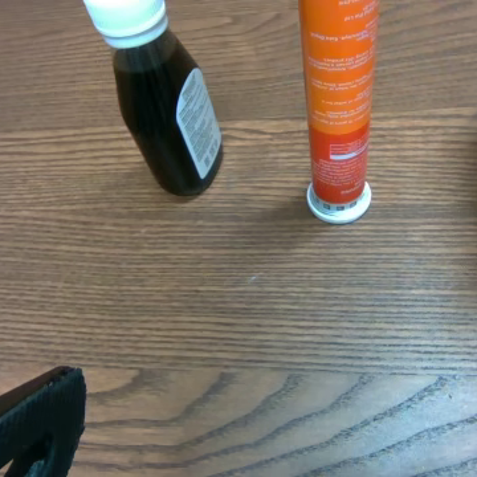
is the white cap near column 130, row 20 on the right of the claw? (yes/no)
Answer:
No.
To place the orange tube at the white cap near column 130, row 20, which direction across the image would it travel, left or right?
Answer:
left
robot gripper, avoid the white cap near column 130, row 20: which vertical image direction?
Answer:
down
